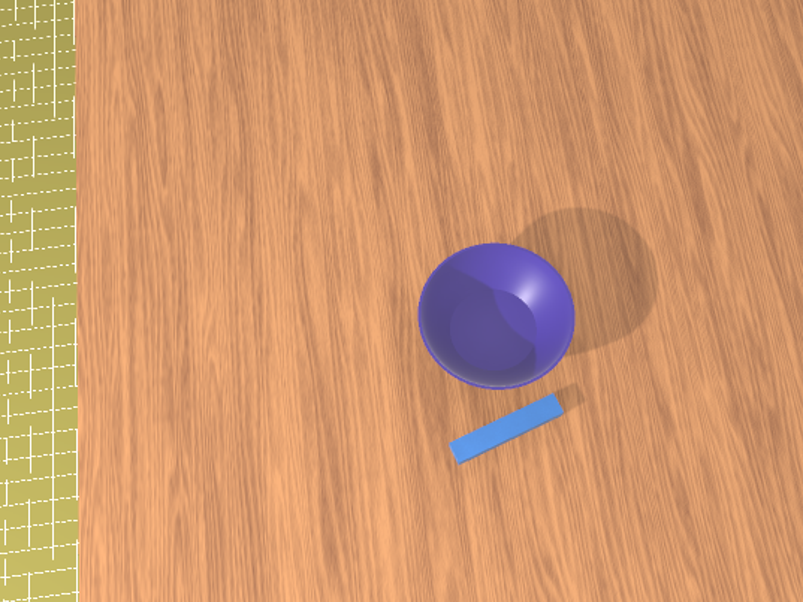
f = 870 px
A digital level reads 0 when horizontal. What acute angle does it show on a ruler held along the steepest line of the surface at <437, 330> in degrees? 52
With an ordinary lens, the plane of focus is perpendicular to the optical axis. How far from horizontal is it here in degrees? 22
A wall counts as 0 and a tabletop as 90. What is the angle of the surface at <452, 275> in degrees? 34
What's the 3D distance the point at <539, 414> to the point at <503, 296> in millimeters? 84
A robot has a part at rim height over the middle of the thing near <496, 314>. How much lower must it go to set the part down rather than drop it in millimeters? 28
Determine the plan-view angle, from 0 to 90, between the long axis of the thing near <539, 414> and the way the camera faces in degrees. 69
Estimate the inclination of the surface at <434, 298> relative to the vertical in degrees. 33
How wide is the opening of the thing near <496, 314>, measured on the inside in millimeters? 95
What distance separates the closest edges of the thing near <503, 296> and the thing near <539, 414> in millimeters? 18
